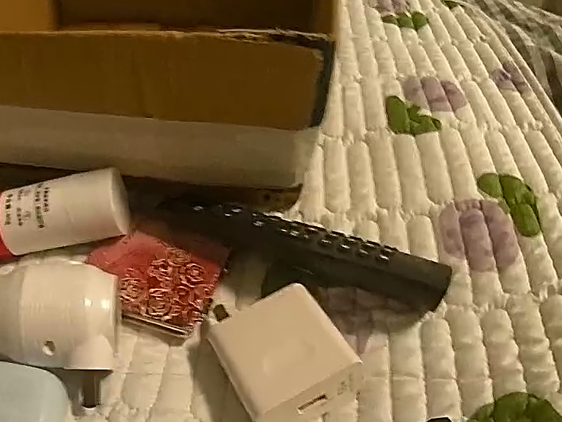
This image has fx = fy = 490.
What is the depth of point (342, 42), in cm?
36.0
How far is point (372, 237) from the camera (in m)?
0.255
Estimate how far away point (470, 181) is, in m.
0.250
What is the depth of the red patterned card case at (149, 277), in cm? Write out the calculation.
True span ~ 6.7 cm
Edges: (86, 259), (212, 295)
Apparent span = sqrt((212 - 86)**2 + (295 - 259)**2) = 131 px
Depth = focal length * true span / apparent span = 490 * 6.7 / 131 = 25.1 cm
